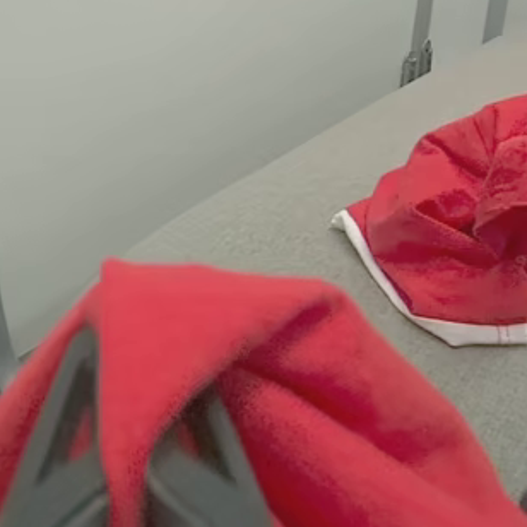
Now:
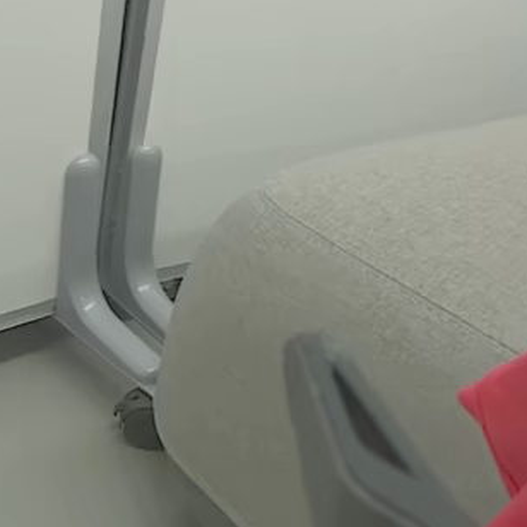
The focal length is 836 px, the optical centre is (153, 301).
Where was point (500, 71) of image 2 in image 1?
[291, 71]
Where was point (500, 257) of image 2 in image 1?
hidden
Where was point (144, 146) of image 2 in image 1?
out of view
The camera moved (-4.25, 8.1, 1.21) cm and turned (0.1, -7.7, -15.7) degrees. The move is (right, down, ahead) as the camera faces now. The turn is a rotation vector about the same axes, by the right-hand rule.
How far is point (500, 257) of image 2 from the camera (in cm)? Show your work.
Same point in image 1: hidden, so can't triangulate
Depth ≈ 47.8 cm
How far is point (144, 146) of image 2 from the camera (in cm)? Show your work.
Same point in image 1: out of view, so can't triangulate
Depth ≈ 86.8 cm
